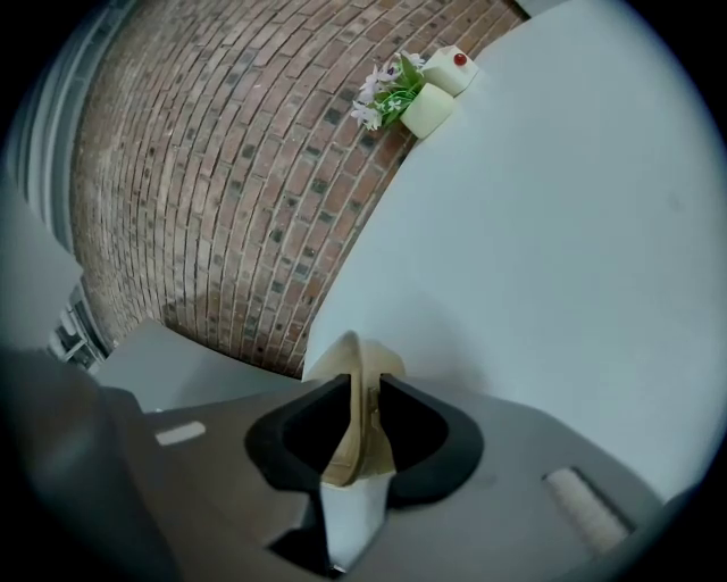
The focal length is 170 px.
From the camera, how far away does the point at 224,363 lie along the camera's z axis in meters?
0.56

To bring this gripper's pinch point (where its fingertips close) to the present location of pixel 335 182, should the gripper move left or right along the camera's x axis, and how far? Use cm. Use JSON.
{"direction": "left", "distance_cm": 6.8}

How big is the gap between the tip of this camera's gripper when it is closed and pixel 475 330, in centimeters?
8.8

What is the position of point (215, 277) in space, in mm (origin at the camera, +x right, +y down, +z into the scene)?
(-518, -46, 490)

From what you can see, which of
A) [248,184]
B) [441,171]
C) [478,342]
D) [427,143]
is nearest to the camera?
[478,342]

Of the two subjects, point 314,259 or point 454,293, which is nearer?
point 454,293

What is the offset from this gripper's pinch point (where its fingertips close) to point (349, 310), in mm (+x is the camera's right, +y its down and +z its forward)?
(-21, -16, 216)

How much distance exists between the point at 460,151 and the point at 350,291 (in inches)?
12.16

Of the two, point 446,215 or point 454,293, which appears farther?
point 446,215

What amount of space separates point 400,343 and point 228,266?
59.0 cm

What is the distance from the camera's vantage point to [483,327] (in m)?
0.10

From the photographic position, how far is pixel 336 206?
0.44 m

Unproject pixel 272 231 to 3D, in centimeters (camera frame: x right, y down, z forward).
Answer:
(-26.6, -17.3, 45.1)

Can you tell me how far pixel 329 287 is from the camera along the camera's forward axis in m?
0.56

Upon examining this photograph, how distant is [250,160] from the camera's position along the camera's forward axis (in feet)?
1.13

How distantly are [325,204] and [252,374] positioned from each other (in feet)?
2.32

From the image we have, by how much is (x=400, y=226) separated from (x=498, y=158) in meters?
0.16

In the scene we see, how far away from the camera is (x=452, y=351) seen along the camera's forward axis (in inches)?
4.44

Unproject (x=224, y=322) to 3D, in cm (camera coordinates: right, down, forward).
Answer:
(-56.8, 12.7, 58.3)

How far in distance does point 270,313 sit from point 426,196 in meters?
0.61

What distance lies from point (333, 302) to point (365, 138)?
444 millimetres

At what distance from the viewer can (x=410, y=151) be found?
14.34 inches

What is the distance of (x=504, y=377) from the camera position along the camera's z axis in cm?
7.7

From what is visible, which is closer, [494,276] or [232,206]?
[494,276]

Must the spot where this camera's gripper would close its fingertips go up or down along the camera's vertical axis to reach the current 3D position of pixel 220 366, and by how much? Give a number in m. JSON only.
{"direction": "down", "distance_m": 0.252}

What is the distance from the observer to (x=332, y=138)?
0.35 m

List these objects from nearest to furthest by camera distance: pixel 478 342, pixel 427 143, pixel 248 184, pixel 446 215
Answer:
pixel 478 342 < pixel 446 215 < pixel 427 143 < pixel 248 184
